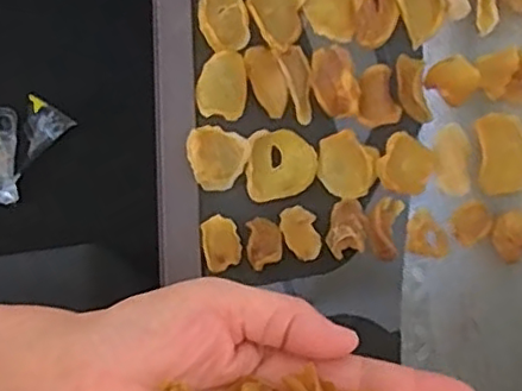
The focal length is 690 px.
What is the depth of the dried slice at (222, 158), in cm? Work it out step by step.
Edge pixels: (218, 126), (218, 191)
Real size ≈ 3.2 cm
Size in the image = 191 − 126 = 65 px
Depth = focal length × real size / size in the image = 690 × 3.2 / 65 = 34.0 cm
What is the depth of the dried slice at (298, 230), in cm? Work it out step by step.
Edge pixels: (292, 206), (309, 261)
Real size ≈ 2.7 cm
Size in the image = √((309 − 292)² + (261 − 206)²) = 58 px
Depth = focal length × real size / size in the image = 690 × 2.7 / 58 = 32.1 cm
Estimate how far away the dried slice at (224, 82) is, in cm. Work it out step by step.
Edge pixels: (226, 50), (226, 120)
Real size ≈ 3.4 cm
Size in the image = 120 − 50 = 70 px
Depth = focal length × real size / size in the image = 690 × 3.4 / 70 = 33.5 cm
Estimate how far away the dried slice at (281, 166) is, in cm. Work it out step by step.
Edge pixels: (280, 129), (280, 200)
Real size ≈ 3.4 cm
Size in the image = 200 − 129 = 71 px
Depth = focal length × real size / size in the image = 690 × 3.4 / 71 = 33.0 cm
